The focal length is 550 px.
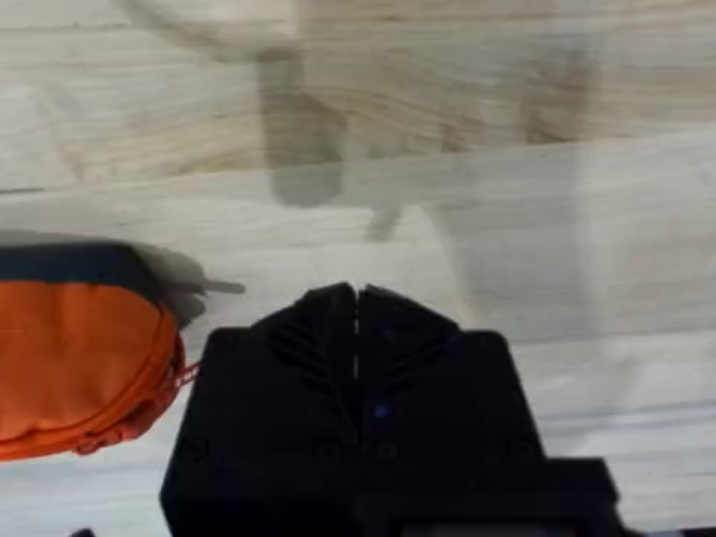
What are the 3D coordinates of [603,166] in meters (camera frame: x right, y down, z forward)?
(0.107, -0.045, 0.238)

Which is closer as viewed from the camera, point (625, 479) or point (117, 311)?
point (117, 311)

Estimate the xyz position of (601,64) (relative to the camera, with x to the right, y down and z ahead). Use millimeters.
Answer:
(92, -77, 206)

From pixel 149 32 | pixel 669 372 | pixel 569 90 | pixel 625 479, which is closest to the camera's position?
pixel 149 32

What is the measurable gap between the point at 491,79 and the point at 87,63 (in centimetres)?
14.9

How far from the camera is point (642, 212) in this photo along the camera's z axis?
0.845 ft

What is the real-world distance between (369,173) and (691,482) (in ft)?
1.426

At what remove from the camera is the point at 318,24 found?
18.9 cm

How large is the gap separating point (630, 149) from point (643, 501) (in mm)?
400

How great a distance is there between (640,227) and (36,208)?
278 millimetres

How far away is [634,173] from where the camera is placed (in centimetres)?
24.1

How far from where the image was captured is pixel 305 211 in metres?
0.245

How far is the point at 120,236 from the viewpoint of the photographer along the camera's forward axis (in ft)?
0.818

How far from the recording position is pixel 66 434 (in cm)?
21.0

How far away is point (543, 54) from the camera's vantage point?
0.201 m

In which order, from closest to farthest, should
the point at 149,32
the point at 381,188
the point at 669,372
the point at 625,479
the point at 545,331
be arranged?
the point at 149,32 → the point at 381,188 → the point at 545,331 → the point at 669,372 → the point at 625,479

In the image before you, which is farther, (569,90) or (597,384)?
(597,384)

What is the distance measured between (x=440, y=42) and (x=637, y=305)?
0.194 meters

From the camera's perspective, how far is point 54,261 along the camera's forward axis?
9.77 inches

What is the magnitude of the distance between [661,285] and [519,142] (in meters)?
0.132

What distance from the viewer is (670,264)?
283 mm

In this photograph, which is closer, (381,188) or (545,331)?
(381,188)

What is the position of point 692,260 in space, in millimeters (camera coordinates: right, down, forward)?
(172, -4, 281)
